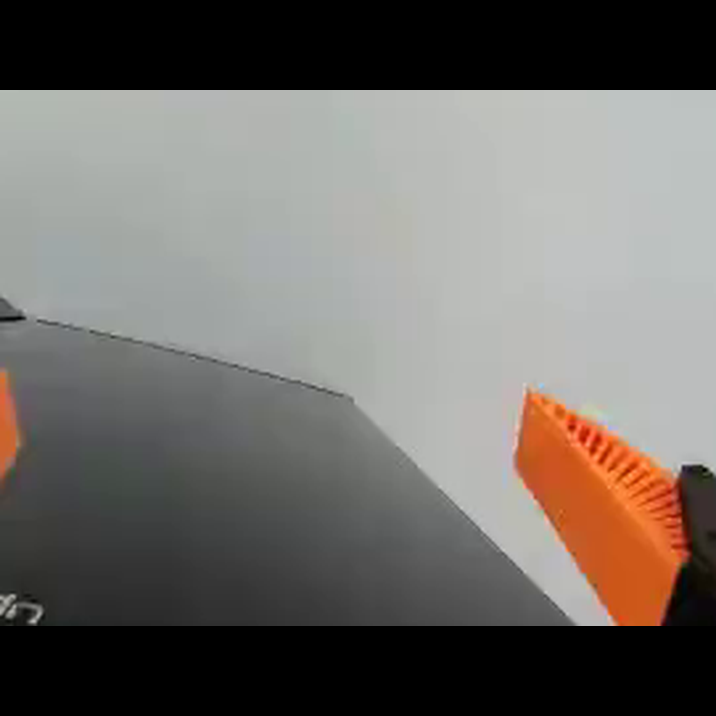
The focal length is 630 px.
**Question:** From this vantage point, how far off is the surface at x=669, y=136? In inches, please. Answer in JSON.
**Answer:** {"answer_in": 39.9}

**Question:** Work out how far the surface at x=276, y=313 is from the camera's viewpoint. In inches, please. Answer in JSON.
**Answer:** {"answer_in": 37.0}

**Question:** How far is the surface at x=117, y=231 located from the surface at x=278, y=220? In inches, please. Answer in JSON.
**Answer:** {"answer_in": 9.5}

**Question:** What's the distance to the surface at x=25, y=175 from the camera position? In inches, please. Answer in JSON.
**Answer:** {"answer_in": 33.9}

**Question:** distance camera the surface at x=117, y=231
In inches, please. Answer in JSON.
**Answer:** {"answer_in": 35.0}

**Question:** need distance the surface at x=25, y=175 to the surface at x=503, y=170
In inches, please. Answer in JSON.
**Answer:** {"answer_in": 28.6}

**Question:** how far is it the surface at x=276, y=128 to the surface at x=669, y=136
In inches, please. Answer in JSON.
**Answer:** {"answer_in": 24.1}

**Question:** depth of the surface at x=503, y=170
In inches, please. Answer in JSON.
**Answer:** {"answer_in": 38.5}

